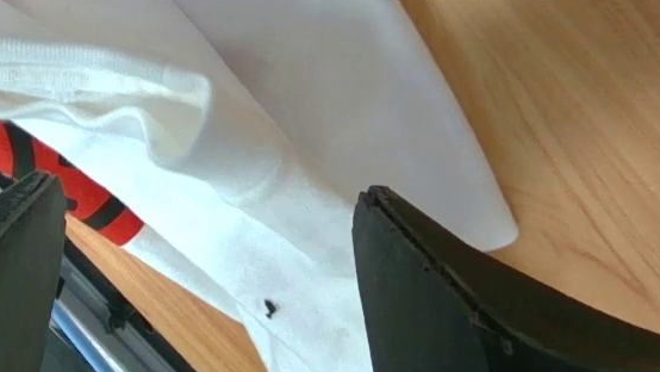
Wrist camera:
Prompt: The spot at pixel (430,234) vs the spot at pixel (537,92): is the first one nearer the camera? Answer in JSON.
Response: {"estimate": true}

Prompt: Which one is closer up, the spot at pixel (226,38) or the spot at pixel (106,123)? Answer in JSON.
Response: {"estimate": "spot at pixel (106,123)"}

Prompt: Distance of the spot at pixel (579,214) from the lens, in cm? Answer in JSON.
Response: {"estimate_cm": 23.8}

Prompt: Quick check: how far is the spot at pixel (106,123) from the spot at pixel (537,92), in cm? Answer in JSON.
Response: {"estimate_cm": 11.7}

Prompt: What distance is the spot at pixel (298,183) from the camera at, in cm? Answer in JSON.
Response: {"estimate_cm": 20.5}

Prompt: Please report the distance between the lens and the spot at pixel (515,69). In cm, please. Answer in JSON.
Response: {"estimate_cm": 21.7}

